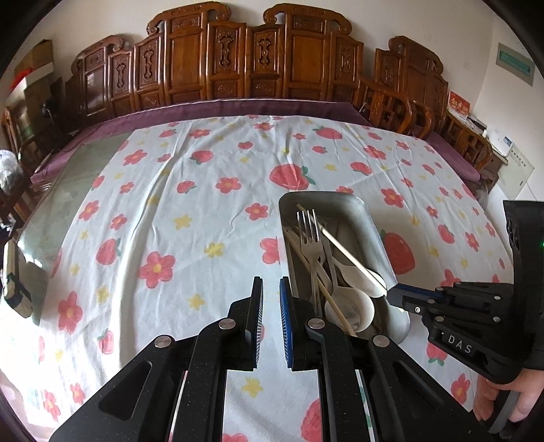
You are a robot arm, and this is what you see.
Prompt: Give me the depth of the metal fork at (308, 231).
Response: 26.0 cm

Prompt: Give me the depth of the spot at (333, 334).
Response: 7.2 cm

Prompt: Give me the depth of the steel tray at (367, 218).
Response: 25.9 cm

Prompt: Give me the depth of the spot at (444, 295).
Response: 13.3 cm

Prompt: Give me the depth of the spot at (337, 181).
Response: 38.4 cm

Prompt: Give me the depth of the spot at (241, 170).
Response: 38.6 cm

Prompt: closer one? the spot at (447, 259) / the spot at (253, 355)
Response: the spot at (253, 355)

Prompt: Report the point-to-point distance between the steel tray at (367, 218) and the metal fork at (308, 231).
Response: 8.4 cm

